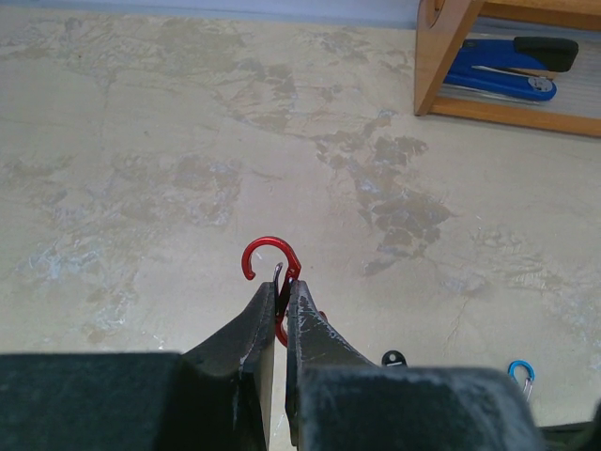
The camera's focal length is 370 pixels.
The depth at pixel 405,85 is 45 cm.
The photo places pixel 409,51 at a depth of 47 cm.
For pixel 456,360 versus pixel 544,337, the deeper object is pixel 544,337.
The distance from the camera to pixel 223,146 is 41 cm.
